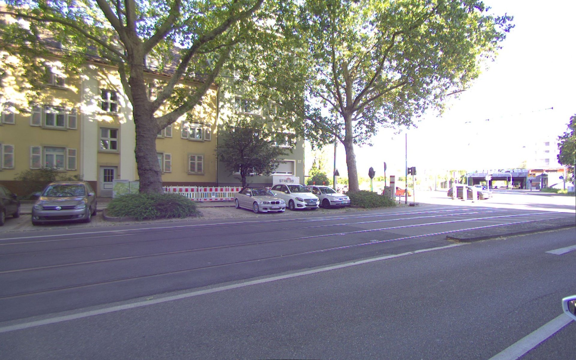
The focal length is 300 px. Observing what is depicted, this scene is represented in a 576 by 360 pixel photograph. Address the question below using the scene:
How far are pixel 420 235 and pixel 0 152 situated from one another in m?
26.1

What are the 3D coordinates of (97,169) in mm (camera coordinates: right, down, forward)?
(-14900, -982, 22878)

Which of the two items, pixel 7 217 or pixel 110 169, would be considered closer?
pixel 7 217

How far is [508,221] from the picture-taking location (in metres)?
11.3

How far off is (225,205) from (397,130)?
16.6 metres

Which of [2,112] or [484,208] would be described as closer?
[484,208]

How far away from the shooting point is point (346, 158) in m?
22.7

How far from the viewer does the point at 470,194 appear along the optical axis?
27.2 meters

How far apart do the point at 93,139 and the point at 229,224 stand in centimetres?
1851

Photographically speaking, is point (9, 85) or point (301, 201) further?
point (9, 85)

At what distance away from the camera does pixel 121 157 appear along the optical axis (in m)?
23.6

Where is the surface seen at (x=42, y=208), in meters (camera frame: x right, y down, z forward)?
(-8.77, 0.90, 10.46)

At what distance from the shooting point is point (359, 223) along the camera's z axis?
10.5 m

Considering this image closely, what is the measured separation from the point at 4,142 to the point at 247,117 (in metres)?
18.2

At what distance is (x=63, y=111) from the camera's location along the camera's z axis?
2183 centimetres

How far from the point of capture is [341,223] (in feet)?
34.5

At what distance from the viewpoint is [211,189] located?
21378 millimetres

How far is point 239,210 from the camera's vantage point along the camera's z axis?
1627 centimetres

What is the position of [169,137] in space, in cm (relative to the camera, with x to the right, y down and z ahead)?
(-1055, -375, 2578)

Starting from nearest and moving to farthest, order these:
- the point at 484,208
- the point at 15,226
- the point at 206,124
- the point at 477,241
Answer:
the point at 477,241 < the point at 15,226 < the point at 484,208 < the point at 206,124

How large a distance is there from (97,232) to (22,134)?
18.6 m

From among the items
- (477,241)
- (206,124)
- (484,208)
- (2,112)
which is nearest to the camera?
(477,241)

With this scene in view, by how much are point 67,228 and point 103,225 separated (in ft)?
3.27
